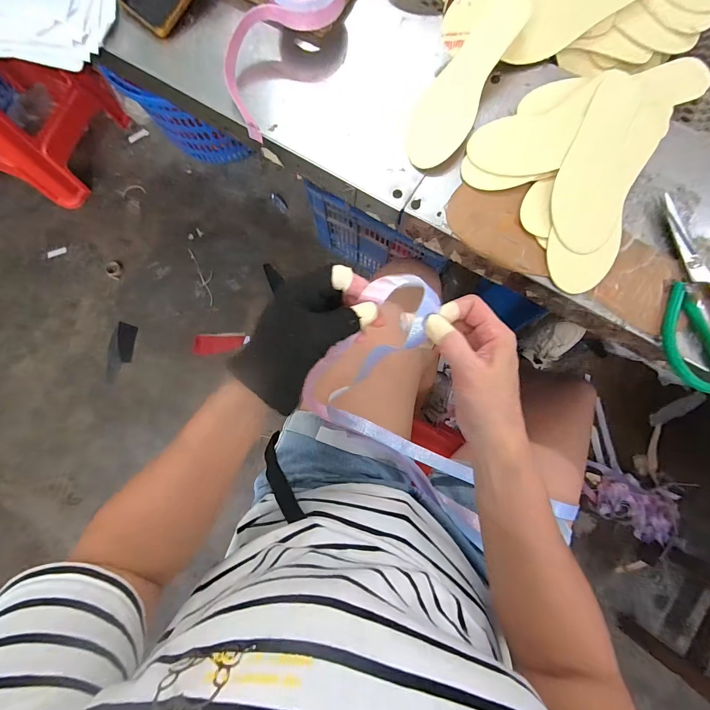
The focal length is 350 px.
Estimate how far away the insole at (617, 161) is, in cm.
35.1
